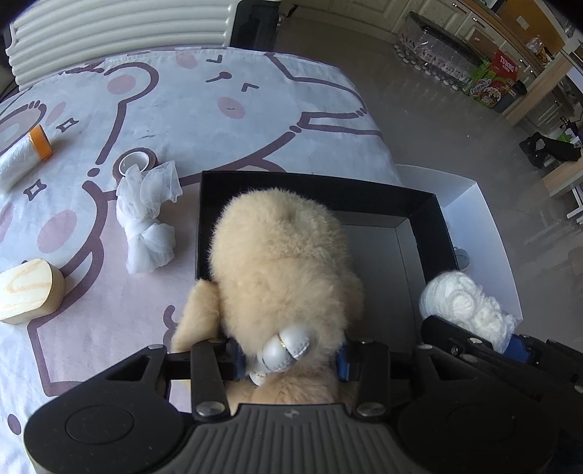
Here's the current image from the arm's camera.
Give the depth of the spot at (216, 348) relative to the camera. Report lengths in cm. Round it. 10 centimetres
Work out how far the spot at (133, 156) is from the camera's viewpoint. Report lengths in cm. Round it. 20 centimetres
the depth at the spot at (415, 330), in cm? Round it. 24 centimetres
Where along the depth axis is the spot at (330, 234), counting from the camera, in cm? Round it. 13 centimetres
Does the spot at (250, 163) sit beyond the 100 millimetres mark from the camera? yep
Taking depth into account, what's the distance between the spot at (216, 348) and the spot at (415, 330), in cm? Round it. 21 centimetres
